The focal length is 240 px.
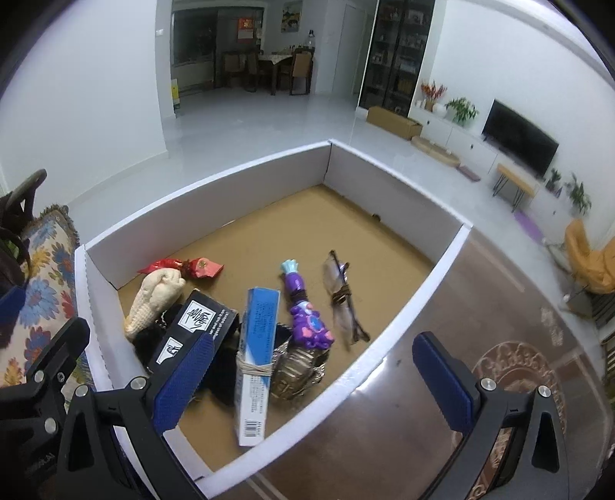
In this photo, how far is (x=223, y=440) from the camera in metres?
0.154

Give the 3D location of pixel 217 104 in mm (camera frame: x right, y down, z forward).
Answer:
(-1347, -2290, 2610)

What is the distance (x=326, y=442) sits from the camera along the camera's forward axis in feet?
0.637

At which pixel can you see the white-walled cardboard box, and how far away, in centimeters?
(231, 181), 27.1 centimeters

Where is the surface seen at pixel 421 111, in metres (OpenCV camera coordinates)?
(1.360, -1.885, 2.231)

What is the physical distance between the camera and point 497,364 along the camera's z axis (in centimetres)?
25.7

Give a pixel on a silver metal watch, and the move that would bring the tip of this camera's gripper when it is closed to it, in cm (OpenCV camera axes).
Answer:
(298, 369), offset (-1.2, 5.4, 5.9)

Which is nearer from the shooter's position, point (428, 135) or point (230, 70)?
point (428, 135)

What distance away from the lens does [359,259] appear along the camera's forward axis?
1.018 feet

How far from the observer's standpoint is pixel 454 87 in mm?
1833

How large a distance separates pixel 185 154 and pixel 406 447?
2012 millimetres

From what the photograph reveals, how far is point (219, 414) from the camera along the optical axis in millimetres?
168

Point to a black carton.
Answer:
(194, 327)

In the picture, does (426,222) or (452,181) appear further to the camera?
(452,181)

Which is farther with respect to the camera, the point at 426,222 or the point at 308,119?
the point at 308,119

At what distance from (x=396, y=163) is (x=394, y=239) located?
5.974 feet

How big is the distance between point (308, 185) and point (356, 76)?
14.620 feet

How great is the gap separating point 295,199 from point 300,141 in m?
1.750

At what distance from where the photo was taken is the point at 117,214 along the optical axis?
38.39 inches

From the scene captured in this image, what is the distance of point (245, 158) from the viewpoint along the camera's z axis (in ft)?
4.997
